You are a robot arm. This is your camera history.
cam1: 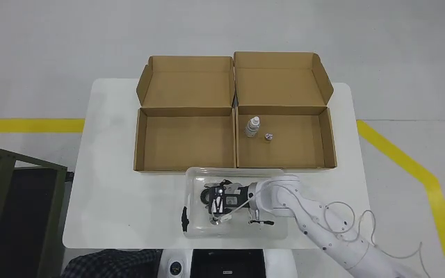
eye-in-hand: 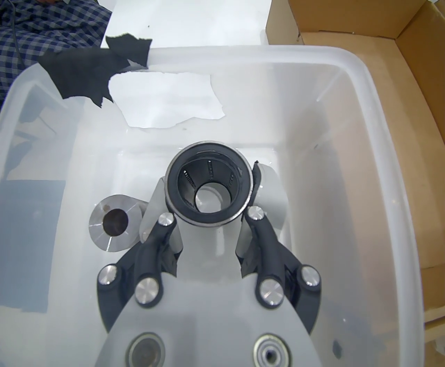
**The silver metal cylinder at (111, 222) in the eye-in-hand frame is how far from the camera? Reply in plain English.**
Maybe 11.4 cm.

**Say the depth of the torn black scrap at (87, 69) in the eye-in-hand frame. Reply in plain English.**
Maybe 8.9 cm.

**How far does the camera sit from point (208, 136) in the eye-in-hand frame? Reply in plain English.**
16.0 cm or so.

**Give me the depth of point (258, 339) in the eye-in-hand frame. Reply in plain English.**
The camera is 4.6 cm from point (258, 339) in the eye-in-hand frame.

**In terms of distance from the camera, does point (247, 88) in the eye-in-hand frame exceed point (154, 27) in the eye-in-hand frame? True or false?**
false

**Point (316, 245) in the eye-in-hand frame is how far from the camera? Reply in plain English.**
It's 11.6 cm away.

